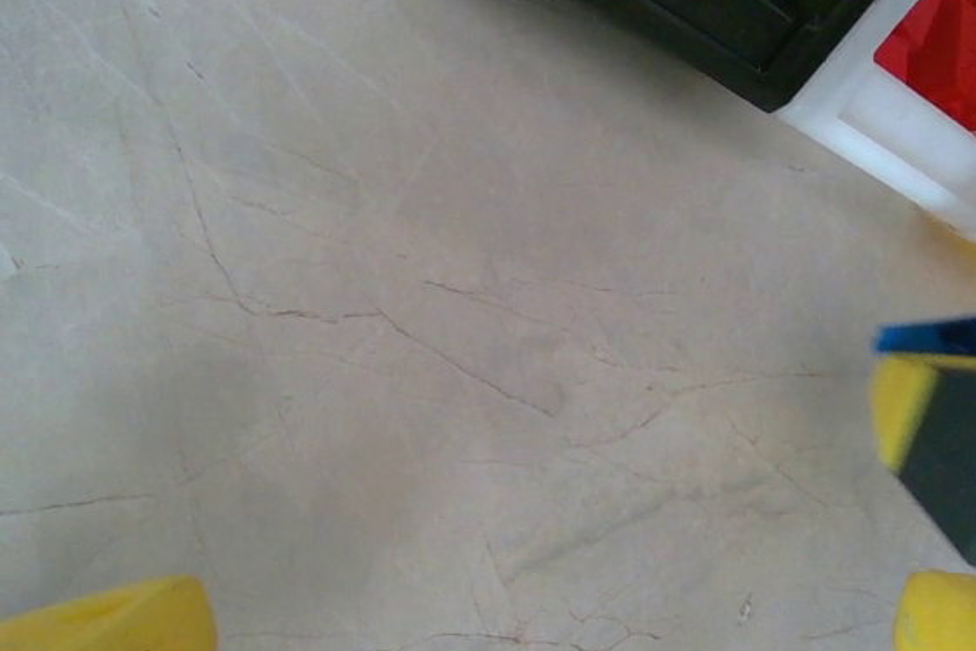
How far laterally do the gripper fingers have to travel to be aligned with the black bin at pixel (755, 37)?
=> 6.2 centimeters to the right.
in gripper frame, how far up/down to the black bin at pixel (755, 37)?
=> 6.8 centimeters up.
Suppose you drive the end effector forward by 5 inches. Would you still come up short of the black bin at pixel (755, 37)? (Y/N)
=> Y.
